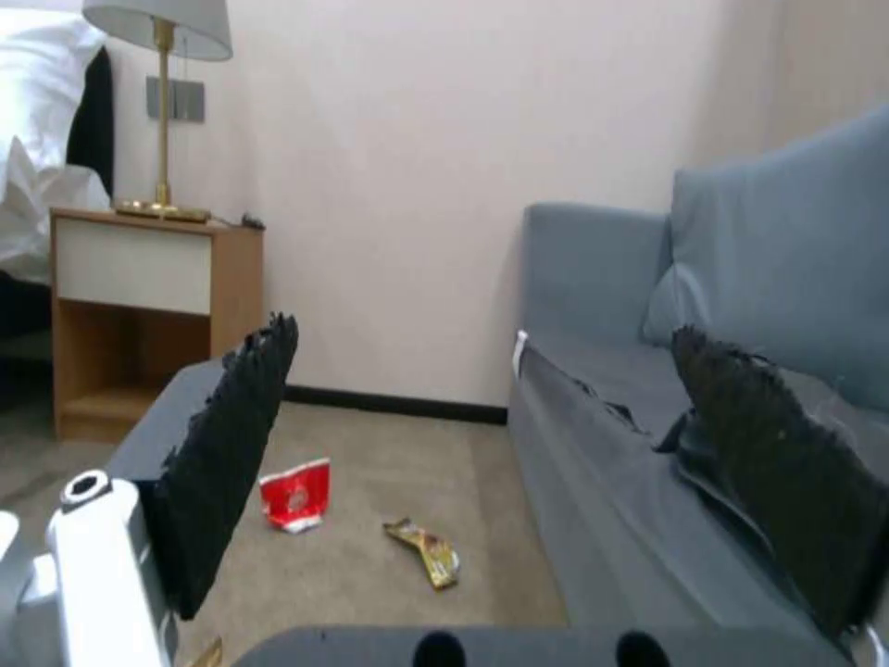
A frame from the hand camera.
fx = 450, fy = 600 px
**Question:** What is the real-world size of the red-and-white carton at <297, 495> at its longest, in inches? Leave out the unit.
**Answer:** 5.7

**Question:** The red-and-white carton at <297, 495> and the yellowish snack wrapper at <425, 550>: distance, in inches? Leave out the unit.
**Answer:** 11.3

